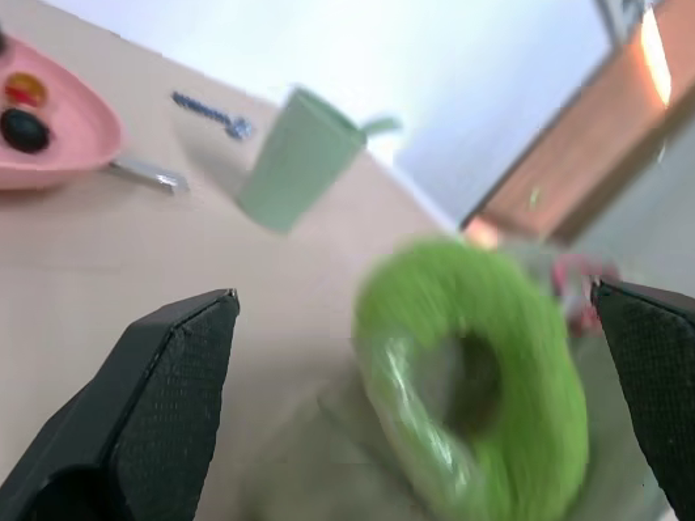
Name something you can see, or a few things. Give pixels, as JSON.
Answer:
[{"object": "keychain", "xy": [477, 407]}]

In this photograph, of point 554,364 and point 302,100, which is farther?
point 302,100

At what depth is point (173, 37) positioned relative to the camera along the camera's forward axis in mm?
604

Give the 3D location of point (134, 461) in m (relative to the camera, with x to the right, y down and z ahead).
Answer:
(-0.025, 0.024, 0.061)

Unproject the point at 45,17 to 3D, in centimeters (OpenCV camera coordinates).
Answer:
(-27.9, -22.5, 49.4)

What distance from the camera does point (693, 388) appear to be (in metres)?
0.07

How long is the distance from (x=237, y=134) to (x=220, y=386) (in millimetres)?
507

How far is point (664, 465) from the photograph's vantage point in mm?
75

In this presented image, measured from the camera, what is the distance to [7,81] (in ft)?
1.08

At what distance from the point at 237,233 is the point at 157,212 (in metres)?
0.07

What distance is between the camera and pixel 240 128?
572 millimetres

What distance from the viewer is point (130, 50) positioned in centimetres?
56.5

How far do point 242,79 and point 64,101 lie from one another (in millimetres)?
373

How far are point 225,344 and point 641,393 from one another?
0.242 feet

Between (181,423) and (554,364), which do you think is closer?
(181,423)

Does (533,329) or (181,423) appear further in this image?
(533,329)

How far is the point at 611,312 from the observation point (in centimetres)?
9.6

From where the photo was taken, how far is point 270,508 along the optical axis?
178 millimetres
